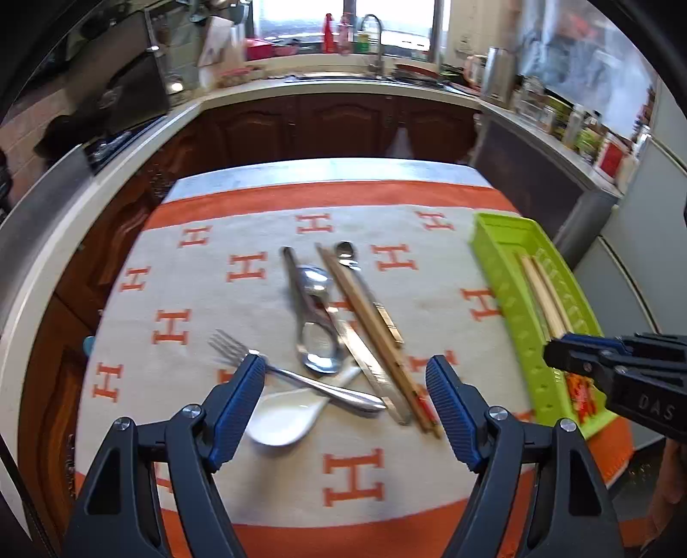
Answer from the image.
Operator: camera to the white spoon at (x=284, y=419) longer than camera to the fork at (x=296, y=376)?
A) No
B) Yes
Robot: A) No
Operator: Give me the depth of the point at (x=506, y=251).
A) 12.8 inches
B) 8.2 inches
Robot: A) 12.8 inches
Operator: What depth would a depth sensor at the camera report for the point at (x=320, y=225)?
A) 13.6 inches
B) 7.5 inches
Robot: A) 13.6 inches
Operator: What is the distance between the camera and the point at (x=332, y=338)?
A) 9.5 inches
B) 5.4 inches
C) 3.1 inches
D) 16.8 inches
Robot: A) 9.5 inches
